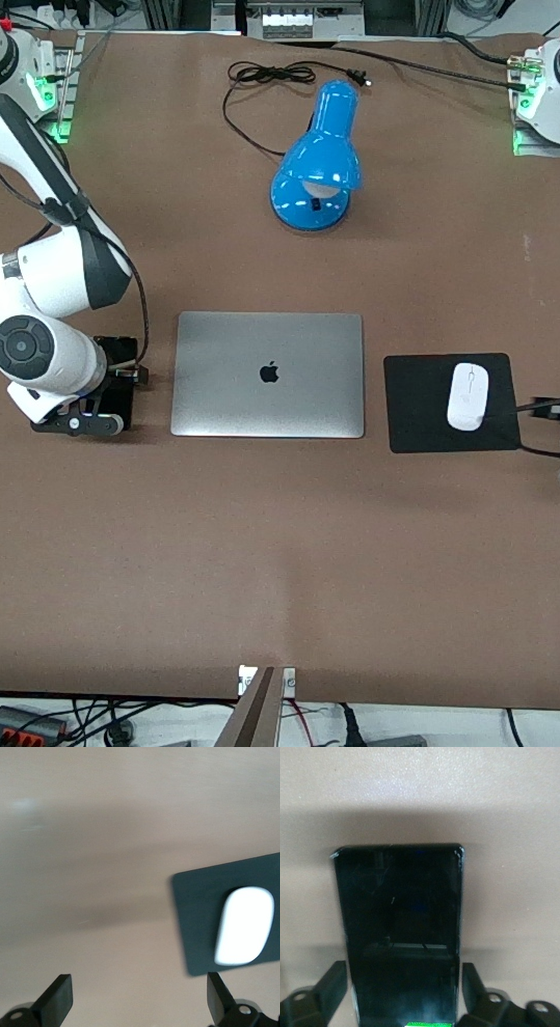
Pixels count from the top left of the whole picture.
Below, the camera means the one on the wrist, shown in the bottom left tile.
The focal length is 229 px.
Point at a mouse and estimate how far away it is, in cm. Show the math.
Position in the image: (244, 925)
Edges: (220, 922), (269, 932)
Size in the image = √((269 − 220)² + (932 − 922)²) = 50 px
Physical size ≈ 6.1 cm
Depth = focal length × physical size ÷ size in the image = 229 × 6.1 ÷ 50 = 27.9 cm
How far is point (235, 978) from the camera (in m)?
0.337
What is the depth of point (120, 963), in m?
0.312
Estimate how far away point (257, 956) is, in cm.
32.3
